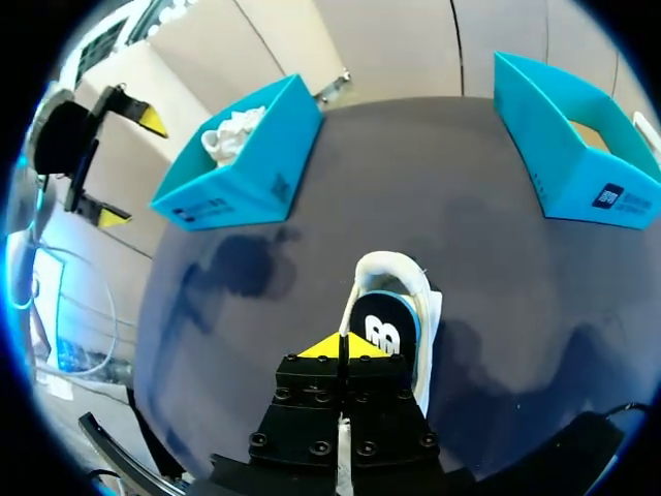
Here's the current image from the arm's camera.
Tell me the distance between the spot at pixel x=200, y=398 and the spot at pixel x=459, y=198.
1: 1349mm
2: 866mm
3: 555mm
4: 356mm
3
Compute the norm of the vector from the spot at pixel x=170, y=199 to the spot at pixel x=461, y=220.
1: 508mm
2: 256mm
1
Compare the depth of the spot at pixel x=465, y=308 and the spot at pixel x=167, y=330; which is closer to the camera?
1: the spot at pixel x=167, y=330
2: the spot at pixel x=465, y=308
2
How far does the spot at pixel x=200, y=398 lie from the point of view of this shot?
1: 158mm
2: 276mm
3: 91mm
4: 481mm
2
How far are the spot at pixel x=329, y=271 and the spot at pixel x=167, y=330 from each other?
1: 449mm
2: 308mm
1
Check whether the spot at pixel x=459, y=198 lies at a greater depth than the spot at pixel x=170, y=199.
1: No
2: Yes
1
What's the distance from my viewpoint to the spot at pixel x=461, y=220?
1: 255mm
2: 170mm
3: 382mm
1
